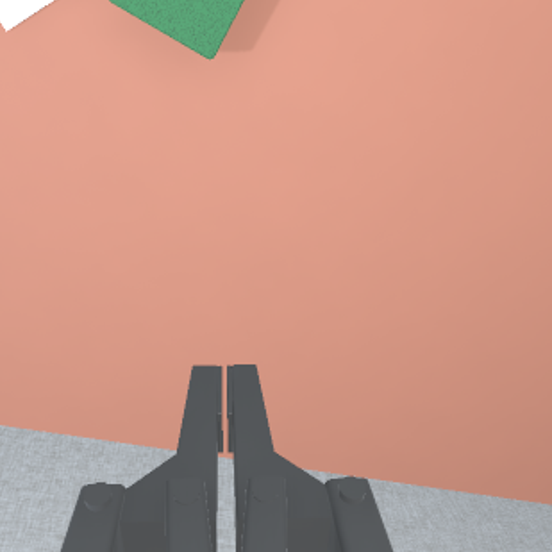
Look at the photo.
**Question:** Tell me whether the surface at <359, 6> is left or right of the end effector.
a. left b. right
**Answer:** b

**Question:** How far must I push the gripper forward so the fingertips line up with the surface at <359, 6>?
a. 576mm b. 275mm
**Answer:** b

